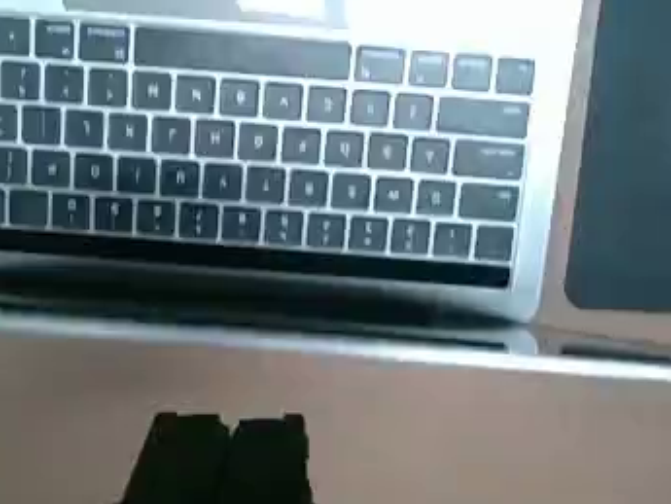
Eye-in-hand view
Q: What's the depth to point (222, 296)? Reply in plain English.
A: It's roughly 344 millimeters from the lens.
Q: What's the depth to point (411, 14)? Reply in plain English.
A: It's roughly 323 millimeters from the lens.
Q: What's the depth to the keyboard near (232, 139)? Reply in plain English.
A: It's roughly 327 millimeters from the lens.
